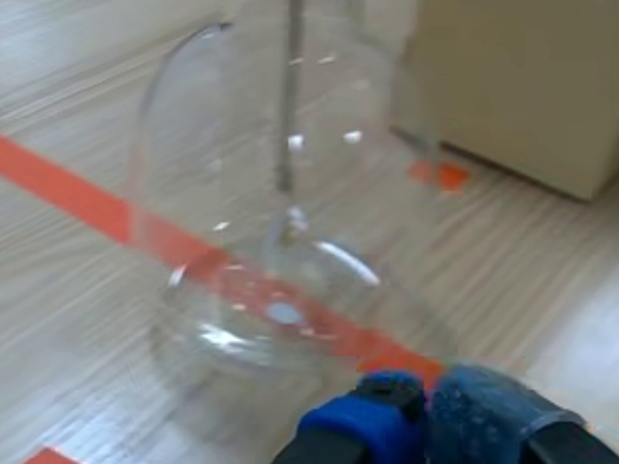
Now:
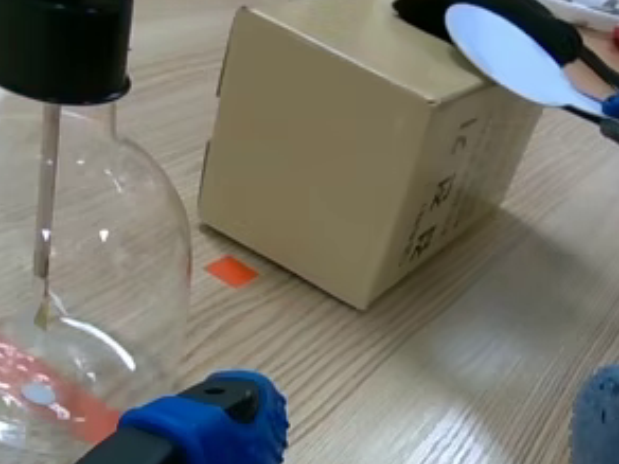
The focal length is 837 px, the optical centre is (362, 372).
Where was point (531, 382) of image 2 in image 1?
out of view
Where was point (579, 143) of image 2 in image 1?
out of view
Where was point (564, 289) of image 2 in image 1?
out of view
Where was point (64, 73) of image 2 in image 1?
out of view
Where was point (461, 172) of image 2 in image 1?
out of view
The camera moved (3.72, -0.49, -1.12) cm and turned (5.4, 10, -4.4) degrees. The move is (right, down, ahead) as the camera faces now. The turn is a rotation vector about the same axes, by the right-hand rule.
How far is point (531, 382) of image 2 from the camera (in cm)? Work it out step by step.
In image 1: out of view, so can't triangulate
Depth ≈ 37.5 cm
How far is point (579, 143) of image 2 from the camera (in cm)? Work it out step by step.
In image 1: out of view, so can't triangulate
Depth ≈ 63.9 cm
